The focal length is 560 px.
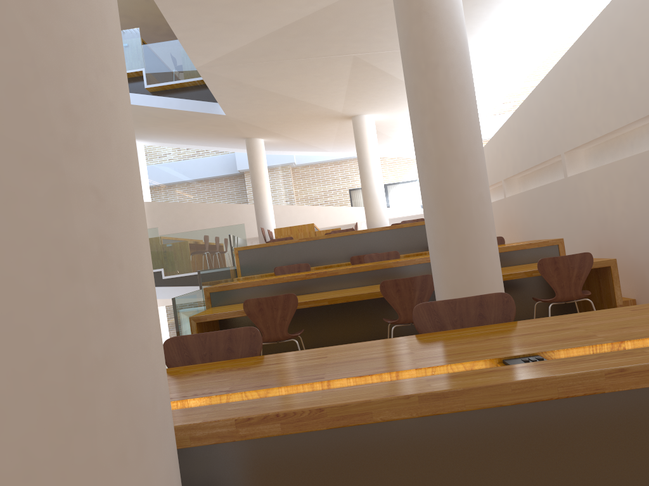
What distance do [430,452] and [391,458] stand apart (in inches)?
3.3

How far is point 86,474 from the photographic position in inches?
31.4

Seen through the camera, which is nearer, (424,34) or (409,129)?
(424,34)

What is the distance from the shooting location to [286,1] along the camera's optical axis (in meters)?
5.40

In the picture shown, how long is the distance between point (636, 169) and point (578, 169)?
1360 mm

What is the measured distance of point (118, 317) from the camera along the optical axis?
867 millimetres

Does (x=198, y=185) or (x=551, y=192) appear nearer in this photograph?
(x=551, y=192)

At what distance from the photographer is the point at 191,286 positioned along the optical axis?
34.1 ft

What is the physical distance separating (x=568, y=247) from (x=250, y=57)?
4.37 m

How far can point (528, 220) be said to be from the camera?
23.9ft

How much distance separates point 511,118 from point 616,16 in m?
2.89

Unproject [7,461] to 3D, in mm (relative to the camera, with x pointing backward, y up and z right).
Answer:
(-754, -293, -425)

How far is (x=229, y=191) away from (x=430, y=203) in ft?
39.8

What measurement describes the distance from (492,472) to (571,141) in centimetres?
520

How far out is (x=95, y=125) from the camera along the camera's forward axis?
88 centimetres

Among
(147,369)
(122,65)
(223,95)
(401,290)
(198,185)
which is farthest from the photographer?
(198,185)

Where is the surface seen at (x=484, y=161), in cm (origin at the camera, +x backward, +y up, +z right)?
(-351, 51, 100)

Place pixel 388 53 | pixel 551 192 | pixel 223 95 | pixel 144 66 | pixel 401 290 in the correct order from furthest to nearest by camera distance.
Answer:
pixel 144 66
pixel 223 95
pixel 388 53
pixel 551 192
pixel 401 290

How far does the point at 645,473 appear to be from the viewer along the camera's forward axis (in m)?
1.17

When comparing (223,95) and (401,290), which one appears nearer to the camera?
(401,290)

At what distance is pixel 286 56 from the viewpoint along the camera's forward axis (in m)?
6.99

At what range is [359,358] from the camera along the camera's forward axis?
1651 millimetres

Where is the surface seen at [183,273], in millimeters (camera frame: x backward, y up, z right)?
(-10397, -557, -2609)
